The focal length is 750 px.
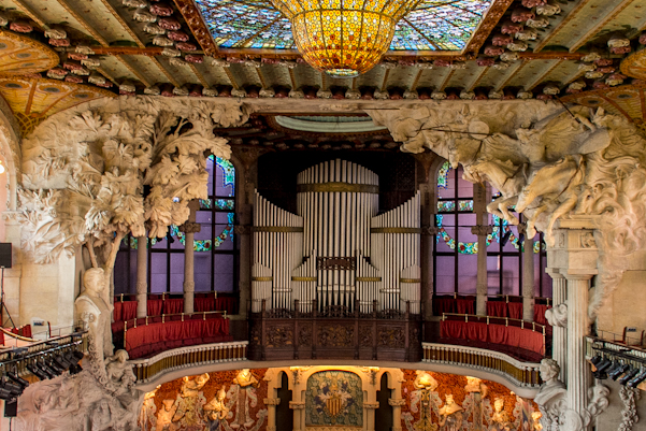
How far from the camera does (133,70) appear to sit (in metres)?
15.6

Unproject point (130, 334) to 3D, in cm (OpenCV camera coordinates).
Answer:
(-485, 301, 1885)

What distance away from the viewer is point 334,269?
22.2 metres

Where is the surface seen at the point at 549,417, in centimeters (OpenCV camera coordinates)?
(517, 460, 1680)

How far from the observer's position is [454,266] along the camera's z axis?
23494 mm

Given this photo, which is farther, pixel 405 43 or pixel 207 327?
pixel 207 327

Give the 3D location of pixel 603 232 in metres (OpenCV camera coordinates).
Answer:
(6.19, 0.38, 16.34)

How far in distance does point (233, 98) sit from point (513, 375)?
32.2 feet

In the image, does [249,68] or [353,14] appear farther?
[249,68]

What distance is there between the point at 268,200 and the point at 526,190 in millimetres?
9193

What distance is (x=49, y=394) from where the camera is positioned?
1598 cm

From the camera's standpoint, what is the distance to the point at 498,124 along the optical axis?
17.5 metres

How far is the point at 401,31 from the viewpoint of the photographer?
12.8m

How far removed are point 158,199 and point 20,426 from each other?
19.1ft

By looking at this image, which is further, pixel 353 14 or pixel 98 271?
pixel 98 271

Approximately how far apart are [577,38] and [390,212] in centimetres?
1022

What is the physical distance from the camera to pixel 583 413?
16173 millimetres

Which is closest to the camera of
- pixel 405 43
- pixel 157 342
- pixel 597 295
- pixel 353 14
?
pixel 353 14

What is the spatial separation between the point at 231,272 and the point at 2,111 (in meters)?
9.58

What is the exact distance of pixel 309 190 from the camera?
22.8m

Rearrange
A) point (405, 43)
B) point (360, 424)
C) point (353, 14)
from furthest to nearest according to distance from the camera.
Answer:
point (360, 424) > point (405, 43) > point (353, 14)

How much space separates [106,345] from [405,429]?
10501 mm

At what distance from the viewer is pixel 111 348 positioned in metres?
17.6
